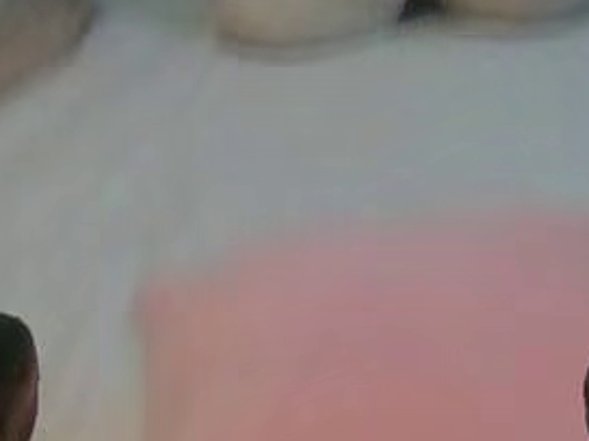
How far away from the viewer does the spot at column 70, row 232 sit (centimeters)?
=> I'd estimate 67.6 cm.
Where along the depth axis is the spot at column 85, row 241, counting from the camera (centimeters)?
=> 66.1 cm or so.
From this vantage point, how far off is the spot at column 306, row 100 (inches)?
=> About 35.0 in from the camera.
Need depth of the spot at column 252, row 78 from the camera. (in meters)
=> 0.962 m from the camera.
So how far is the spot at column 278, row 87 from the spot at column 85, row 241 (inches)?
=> About 13.4 in, straight-line.
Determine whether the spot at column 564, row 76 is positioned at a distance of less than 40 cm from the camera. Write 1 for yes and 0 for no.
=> 0
